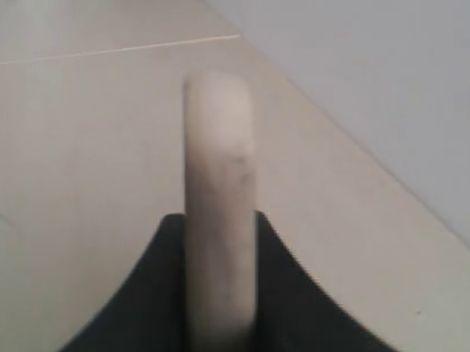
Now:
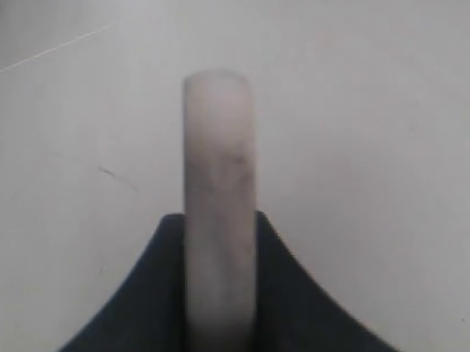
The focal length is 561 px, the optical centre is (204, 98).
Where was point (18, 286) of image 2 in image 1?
out of view
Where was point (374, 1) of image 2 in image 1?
[259, 108]
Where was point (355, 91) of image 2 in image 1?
hidden
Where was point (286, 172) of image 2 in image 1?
hidden
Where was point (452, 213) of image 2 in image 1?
hidden
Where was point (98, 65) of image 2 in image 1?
out of view
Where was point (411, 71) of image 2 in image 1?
[275, 177]
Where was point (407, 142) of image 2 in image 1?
hidden
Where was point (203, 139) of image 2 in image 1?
moved
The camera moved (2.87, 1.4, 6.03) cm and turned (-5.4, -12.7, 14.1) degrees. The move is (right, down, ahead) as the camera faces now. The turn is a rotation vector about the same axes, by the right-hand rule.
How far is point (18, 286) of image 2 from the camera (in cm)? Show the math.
Same point in image 1: out of view, so can't triangulate
Depth ≈ 38.3 cm
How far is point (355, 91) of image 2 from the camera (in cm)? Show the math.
Same point in image 1: hidden, so can't triangulate
Depth ≈ 43.8 cm
